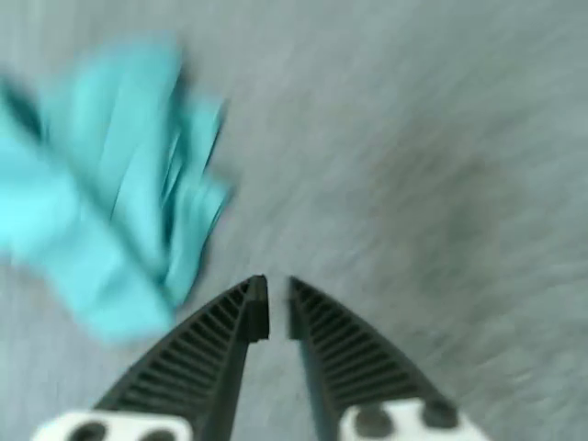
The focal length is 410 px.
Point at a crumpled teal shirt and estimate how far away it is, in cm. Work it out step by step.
Position in the image: (111, 221)
Edge pixels: (114, 47), (114, 339)
Size in the image = 339 - 47 = 292 px
Real size ≈ 19.9 cm
Distance from the camera = focal length · real size / size in the image = 410 · 19.9 / 292 = 27.9 cm
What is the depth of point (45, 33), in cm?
28.9
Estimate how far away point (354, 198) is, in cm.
28.4
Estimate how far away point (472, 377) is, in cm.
28.1
